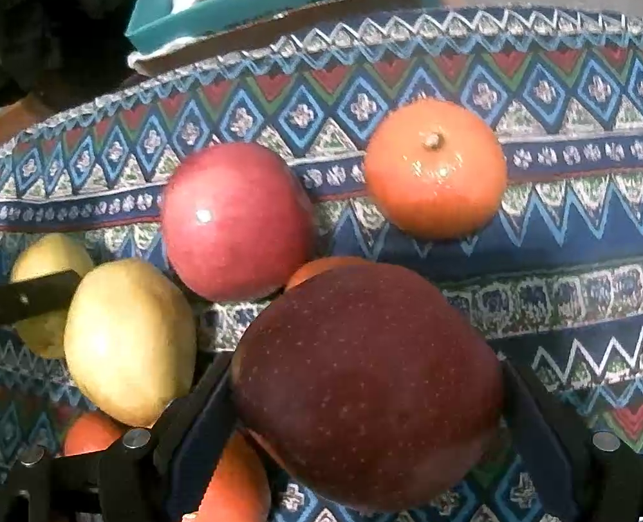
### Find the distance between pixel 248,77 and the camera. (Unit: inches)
9.0

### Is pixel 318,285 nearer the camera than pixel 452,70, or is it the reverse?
pixel 318,285

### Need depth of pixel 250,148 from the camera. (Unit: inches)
6.4

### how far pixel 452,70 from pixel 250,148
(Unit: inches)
5.2

